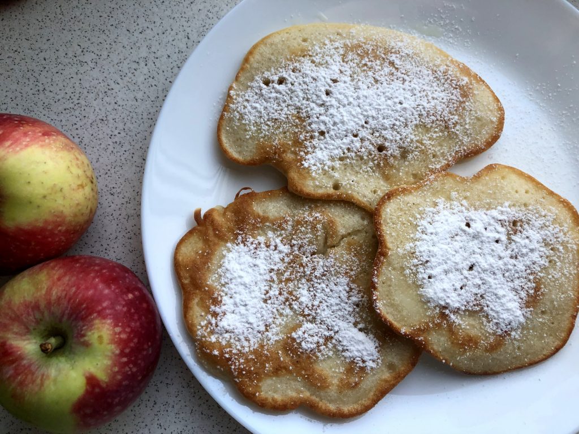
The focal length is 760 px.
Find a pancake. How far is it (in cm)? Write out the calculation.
Pixel: (356, 109)
Edges: (224, 107), (502, 114)
Size in pixels = sqrt((502 - 224)**2 + (114 - 107)**2) = 278 px
True size ~ 13.2 cm
Depth = focal length * true size / size in pixels = 760 * 13.2 / 278 = 36.1 cm
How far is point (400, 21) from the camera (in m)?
0.376
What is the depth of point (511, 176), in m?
0.358
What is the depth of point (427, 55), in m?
0.362
